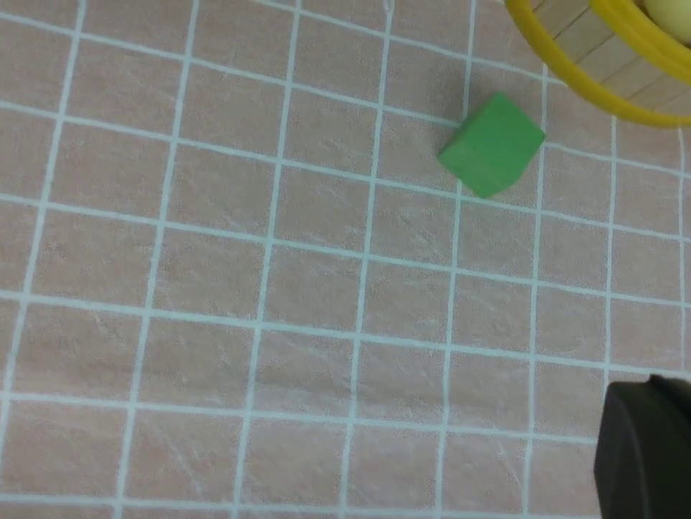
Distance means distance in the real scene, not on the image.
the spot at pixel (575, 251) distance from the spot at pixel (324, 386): 16.4 centimetres
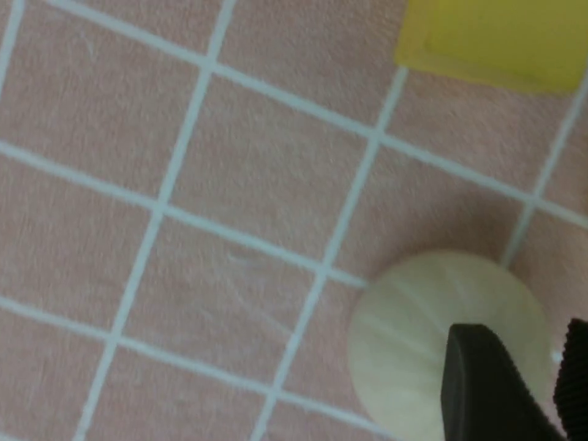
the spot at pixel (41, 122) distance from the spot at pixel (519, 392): 13.0 centimetres
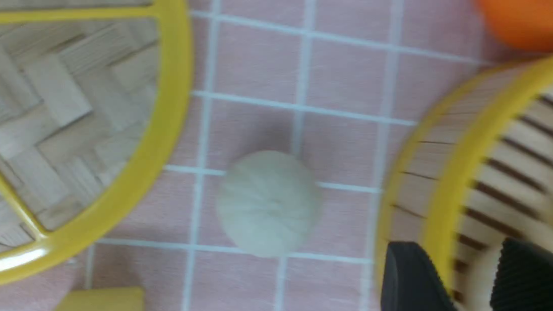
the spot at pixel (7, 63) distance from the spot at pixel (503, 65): 24.1 centimetres
